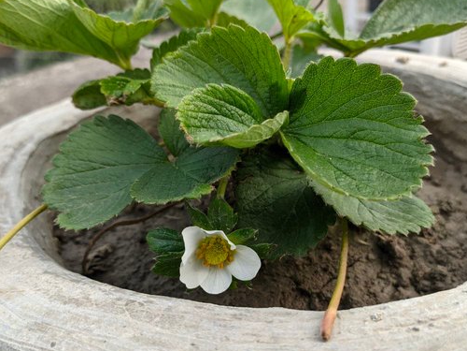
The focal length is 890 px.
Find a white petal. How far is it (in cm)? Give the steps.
Pixel: (191, 241)
Endpoints: (184, 262), (197, 226)
Span in pixels = √((197 - 184)² + (262 - 226)²) = 38 px
Real span ≈ 1.4 cm
Distance = focal length · real span / span in pixels = 890 · 1.4 / 38 = 32.8 cm
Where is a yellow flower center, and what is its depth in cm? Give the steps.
Pixel: (215, 252)
Endpoints: (198, 247), (233, 256)
Span in pixels = √((233 - 198)² + (256 - 247)²) = 36 px
Real span ≈ 1.3 cm
Distance = focal length · real span / span in pixels = 890 · 1.3 / 36 = 32.1 cm
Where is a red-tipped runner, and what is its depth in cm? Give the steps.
Pixel: (338, 285)
Endpoints: (326, 341), (347, 220)
Span in pixels = √((347 - 326)² + (341 - 220)²) = 123 px
Real span ≈ 4.0 cm
Distance = focal length · real span / span in pixels = 890 · 4.0 / 123 = 28.9 cm
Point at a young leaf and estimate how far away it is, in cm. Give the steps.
Pixel: (124, 171)
Endpoints: (46, 179), (234, 160)
Span in pixels = √((234 - 46)² + (179 - 160)²) = 189 px
Real span ≈ 7.4 cm
Distance = focal length · real span / span in pixels = 890 · 7.4 / 189 = 34.8 cm
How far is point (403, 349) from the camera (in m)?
0.277
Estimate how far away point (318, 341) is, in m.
0.284
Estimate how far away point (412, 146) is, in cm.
30.9
